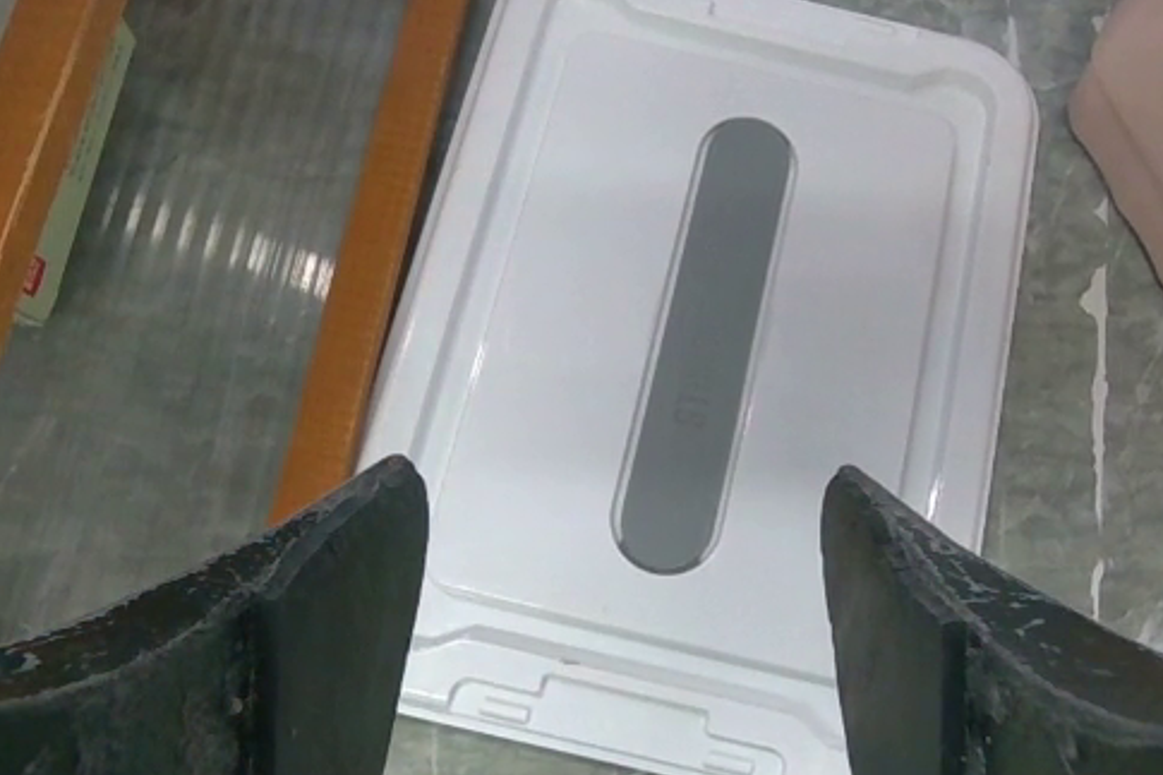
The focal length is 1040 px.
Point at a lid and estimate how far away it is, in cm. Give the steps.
Location: (706, 313)
Edges: (400, 308), (990, 449)
Size in the image = √((990 - 400)² + (449 - 308)²) = 607 px
Real size ≈ 21.2 cm
Depth = focal length · real size / size in the image = 1040 · 21.2 / 607 = 36.3 cm
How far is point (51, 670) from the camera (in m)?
0.074
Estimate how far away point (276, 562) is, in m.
0.101
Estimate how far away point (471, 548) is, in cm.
34.0
